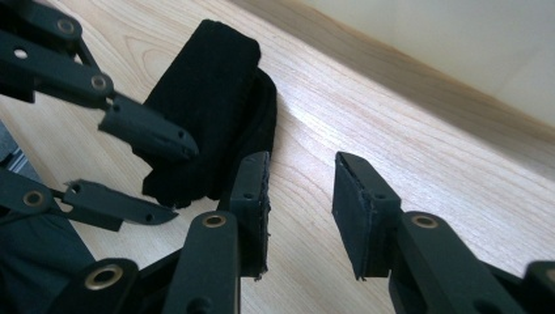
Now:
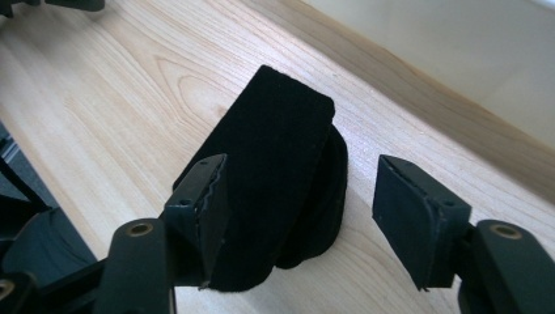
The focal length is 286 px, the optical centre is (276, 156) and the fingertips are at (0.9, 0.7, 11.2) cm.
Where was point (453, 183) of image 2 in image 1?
[373, 117]
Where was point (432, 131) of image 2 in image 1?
[356, 75]
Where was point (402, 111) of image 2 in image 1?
[331, 61]
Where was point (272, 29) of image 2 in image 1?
[223, 4]
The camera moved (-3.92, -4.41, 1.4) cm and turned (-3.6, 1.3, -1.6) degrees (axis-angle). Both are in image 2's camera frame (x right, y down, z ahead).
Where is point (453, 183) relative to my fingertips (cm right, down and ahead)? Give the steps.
Same point in image 1: (373, 117)
Lens distortion: small
Corrected for the turn = (373, 117) rotated by (3.6, -1.3, 1.6) degrees = (368, 102)
Disparity in x = 368 − 453 = -85 px
Pixels from centre = 368 − 276 = 92 px
Depth = (focal length × move right − pixels from centre × move ahead) / disparity = (286 × (-3.92) − 92 × 1.4) / (-85) = (-1121.12 − 128.8) / (-85) = -1249.92 / (-85) = 14.7 cm
Right of the camera = (x − centre x) × depth / focal length = (453 − 276) × 14.7 / 286 = 9.1 cm
Down from the camera = (y − centre y) × depth / focal length = (183 − 156) × 14.7 / 286 = 1.4 cm
From the fingertips = (right, down, depth) − fingertips = (9.1, 1.4, 14.7) − (0.9, 0.7, 11.2) = (8.2, 0.7, 3.5) cm
Would closing now pinch that exact spot? no
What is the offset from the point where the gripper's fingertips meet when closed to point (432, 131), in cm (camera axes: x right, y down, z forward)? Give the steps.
Same point in image 1: (356, 75)
Lens distortion: small
Corrected for the turn = (356, 75) rotated by (3.6, -1.3, 1.6) degrees = (353, 58)
Disparity in x = 353 − 432 = -79 px
Pixels from centre = 353 − 276 = 77 px
Depth = (focal length × move right − pixels from centre × move ahead) / disparity = (286 × (-3.92) − 77 × 1.4) / (-79) = (-1121.12 − 107.8) / (-79) = -1228.92 / (-79) = 15.6 cm
Right of the camera = (x − centre x) × depth / focal length = (432 − 276) × 15.6 / 286 = 8.5 cm
Down from the camera = (y − centre y) × depth / focal length = (131 − 156) × 15.6 / 286 = -1.4 cm
From the fingertips = (right, down, depth) − fingertips = (8.5, -1.4, 15.6) − (0.9, 0.7, 11.2) = (7.6, -2.1, 4.4) cm
Would closing now pinch that exact spot? no
